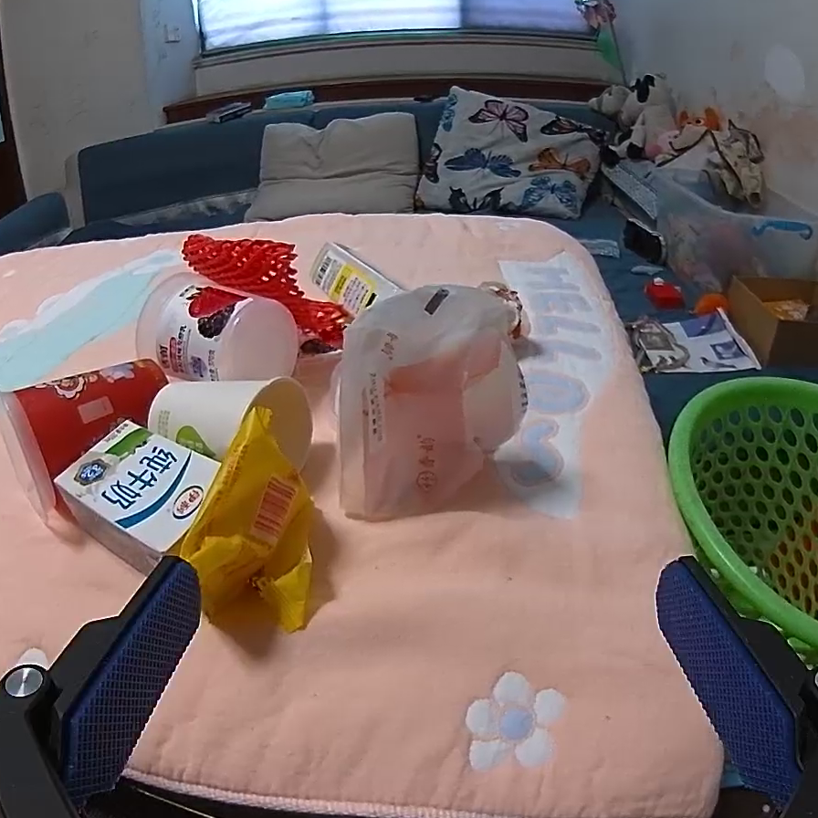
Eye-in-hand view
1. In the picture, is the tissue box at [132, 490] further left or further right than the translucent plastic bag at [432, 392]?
Left
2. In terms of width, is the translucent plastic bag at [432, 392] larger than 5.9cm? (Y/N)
Y
